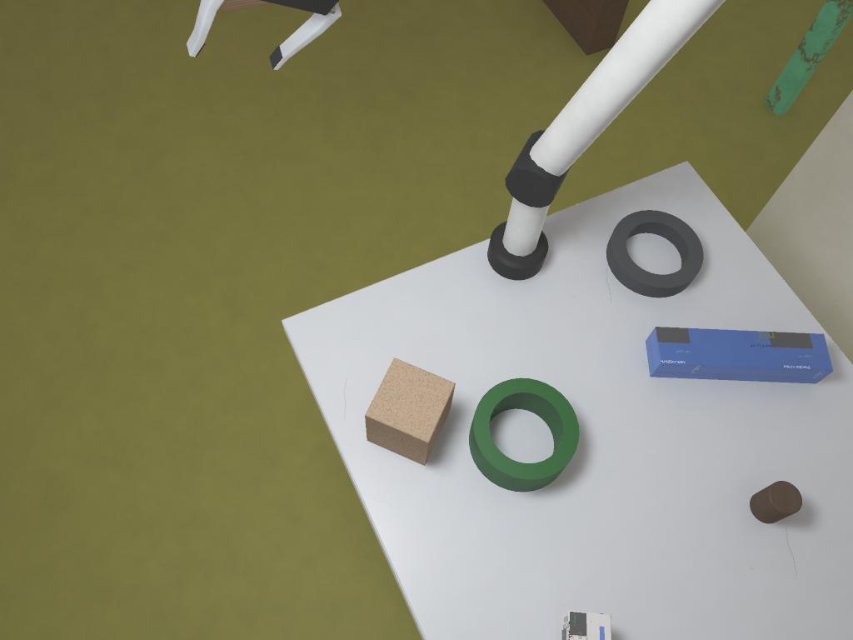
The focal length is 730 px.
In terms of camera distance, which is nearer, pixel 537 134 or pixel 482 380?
pixel 537 134

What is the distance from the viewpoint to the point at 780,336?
82.2cm

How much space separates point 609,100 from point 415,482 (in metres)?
0.419

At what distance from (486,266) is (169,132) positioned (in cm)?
149.0

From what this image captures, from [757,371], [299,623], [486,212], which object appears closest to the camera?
[757,371]

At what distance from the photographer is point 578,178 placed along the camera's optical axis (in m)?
2.051

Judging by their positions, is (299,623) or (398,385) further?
(299,623)

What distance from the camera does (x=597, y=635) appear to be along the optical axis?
0.653 meters

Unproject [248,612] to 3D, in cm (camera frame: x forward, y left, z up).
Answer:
(149.0, 36.2, -59.7)

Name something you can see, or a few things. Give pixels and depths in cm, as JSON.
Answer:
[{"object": "box", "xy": [737, 355], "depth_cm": 80.8}]

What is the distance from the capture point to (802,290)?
1310 millimetres

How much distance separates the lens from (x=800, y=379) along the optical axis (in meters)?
0.828

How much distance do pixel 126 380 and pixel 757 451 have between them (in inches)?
55.21

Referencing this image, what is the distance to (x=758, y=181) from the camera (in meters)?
2.076

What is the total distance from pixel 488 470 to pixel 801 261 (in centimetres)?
84.2

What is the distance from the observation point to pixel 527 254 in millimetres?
860

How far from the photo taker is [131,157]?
6.605 ft

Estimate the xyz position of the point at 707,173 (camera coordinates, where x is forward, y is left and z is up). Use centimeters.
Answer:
(208.1, -80.0, 41.6)
